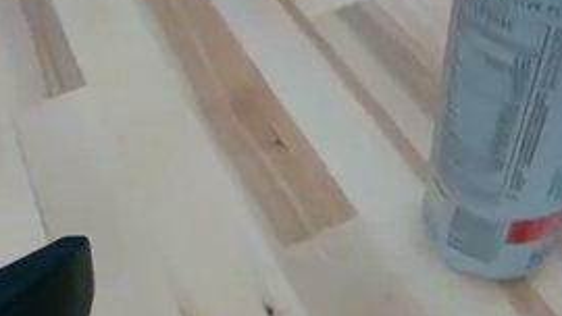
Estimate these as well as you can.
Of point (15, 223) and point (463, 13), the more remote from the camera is point (15, 223).
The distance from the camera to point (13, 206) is 12.5 inches.
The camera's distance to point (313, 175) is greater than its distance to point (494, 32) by 5.2 inches.
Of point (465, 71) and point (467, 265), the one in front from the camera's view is point (465, 71).
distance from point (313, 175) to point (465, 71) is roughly 4.9 inches
